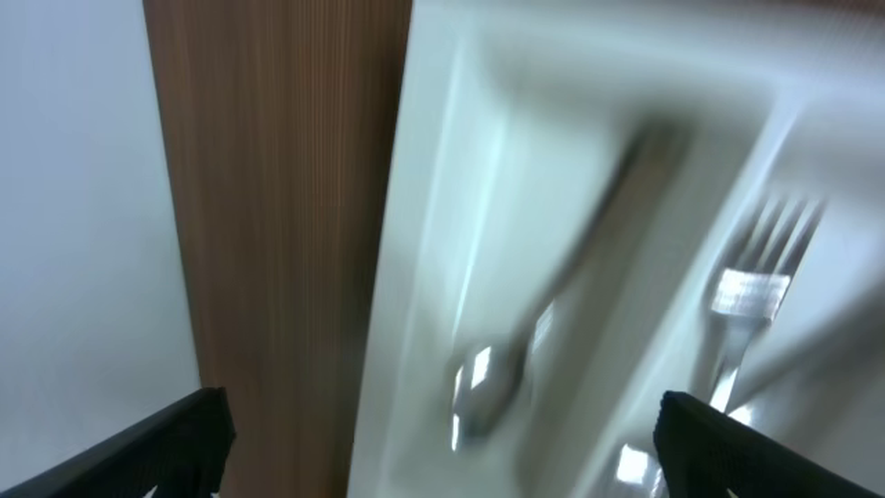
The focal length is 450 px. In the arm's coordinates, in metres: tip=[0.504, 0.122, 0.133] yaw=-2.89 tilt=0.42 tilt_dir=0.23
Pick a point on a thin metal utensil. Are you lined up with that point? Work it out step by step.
Thin metal utensil: pixel (764, 255)
Spot straight below the gripper: (560, 213)
Gap right in the image ≈ 0.082 m
Gap up in the image ≈ -0.006 m
Image right, in the arm's axes = (cos(yaw), sin(yaw)) = (cos(-2.89), sin(-2.89)) = (-0.969, -0.249)
Image up, in the arm's axes = (-sin(yaw), cos(yaw)) = (0.249, -0.969)
Move = gap right × image right + gap up × image up = 0.082 × (-0.969, -0.249) + (-0.006) × (0.249, -0.969) = (-0.081, -0.015) m
Goal = tip + move = (0.504, 0.122) + (-0.081, -0.015) = (0.423, 0.107) m
Length of the move = √((-0.081)² + (-0.015)²) = 0.082 m
Lined up (within 0.02 m)? 0.082 ≥ 0.02, so no
